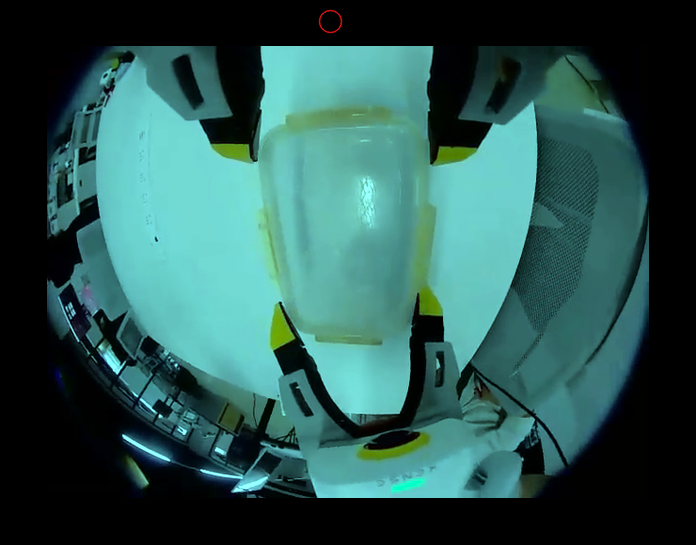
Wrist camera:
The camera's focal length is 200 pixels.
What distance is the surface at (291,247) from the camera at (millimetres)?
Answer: approx. 191 mm
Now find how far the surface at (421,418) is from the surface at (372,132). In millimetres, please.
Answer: approx. 213 mm
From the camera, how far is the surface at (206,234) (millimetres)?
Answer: approx. 225 mm
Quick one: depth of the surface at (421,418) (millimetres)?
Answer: approx. 89 mm
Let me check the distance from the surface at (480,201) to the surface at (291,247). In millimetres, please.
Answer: approx. 202 mm
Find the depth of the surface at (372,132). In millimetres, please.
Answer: approx. 138 mm
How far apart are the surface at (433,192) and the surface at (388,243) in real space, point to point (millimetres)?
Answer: approx. 68 mm
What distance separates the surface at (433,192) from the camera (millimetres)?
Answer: approx. 172 mm
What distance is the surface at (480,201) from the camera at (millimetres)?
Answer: approx. 168 mm
